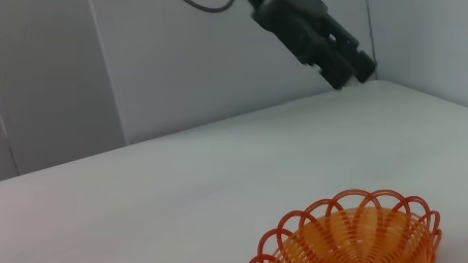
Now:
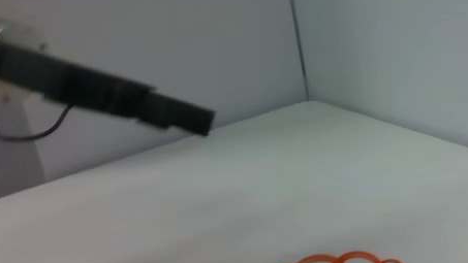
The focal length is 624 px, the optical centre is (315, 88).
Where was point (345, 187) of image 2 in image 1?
[416, 165]
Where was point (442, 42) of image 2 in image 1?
out of view
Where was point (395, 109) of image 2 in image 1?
[467, 92]
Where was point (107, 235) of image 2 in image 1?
[186, 197]
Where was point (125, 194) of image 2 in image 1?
[201, 159]
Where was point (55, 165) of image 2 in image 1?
[134, 129]
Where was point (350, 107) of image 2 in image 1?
[420, 88]
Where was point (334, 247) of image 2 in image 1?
hidden
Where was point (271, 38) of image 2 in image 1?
[343, 16]
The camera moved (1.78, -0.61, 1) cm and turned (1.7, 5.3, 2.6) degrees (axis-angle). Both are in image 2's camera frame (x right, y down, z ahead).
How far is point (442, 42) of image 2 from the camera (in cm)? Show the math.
Match in image 1: out of view, so can't triangulate
Estimated depth ~ 69.3 cm
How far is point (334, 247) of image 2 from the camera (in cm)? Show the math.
Match in image 1: hidden, so can't triangulate
Estimated depth ~ 53.2 cm
